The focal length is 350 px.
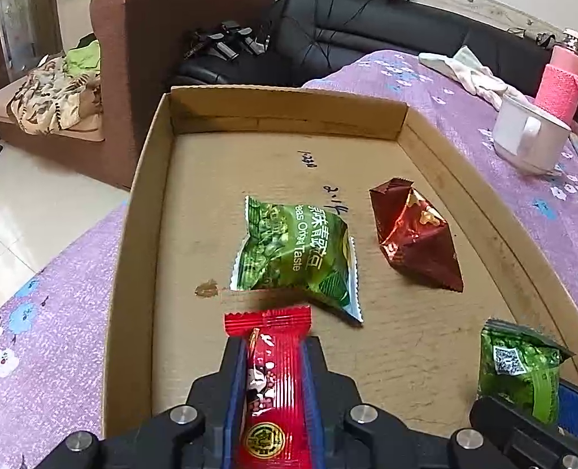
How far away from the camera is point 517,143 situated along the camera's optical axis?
0.281m

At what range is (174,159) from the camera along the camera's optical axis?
0.233 m

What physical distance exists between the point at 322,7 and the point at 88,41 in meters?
1.693

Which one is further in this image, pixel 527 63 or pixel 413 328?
pixel 527 63

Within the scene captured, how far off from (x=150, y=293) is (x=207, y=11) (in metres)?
1.396

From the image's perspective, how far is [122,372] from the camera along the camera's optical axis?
101mm

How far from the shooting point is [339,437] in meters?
0.071

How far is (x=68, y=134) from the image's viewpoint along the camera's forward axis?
128.2cm

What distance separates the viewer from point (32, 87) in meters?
1.466

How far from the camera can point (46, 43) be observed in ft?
6.918

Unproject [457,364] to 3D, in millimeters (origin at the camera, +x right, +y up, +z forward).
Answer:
(81, -60, 142)

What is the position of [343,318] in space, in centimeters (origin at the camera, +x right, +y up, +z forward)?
(2.5, -3.8, 15.4)

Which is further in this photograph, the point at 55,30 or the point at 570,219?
the point at 55,30

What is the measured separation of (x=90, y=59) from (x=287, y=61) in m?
1.121

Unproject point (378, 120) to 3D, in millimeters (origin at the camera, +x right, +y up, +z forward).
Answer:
(78, 99, 281)

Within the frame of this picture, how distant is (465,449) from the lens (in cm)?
6.0

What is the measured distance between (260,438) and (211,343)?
51 millimetres

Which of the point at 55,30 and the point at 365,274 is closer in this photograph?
the point at 365,274

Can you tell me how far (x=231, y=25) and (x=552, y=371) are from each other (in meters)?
1.522

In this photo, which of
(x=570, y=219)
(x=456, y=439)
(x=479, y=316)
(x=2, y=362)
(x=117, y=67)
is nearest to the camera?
(x=456, y=439)

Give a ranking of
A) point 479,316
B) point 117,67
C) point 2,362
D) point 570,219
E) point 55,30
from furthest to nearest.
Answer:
1. point 55,30
2. point 117,67
3. point 570,219
4. point 479,316
5. point 2,362

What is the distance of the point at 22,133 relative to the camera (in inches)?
60.68

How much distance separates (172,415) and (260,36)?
1647 millimetres
